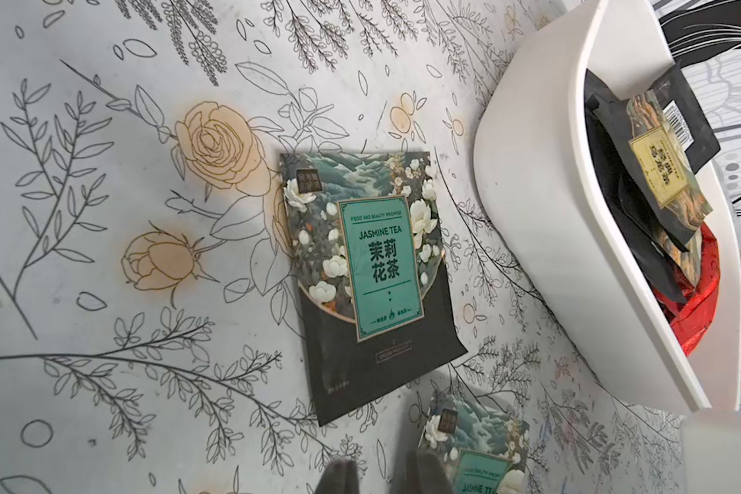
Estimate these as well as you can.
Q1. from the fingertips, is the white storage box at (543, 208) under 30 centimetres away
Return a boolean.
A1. true

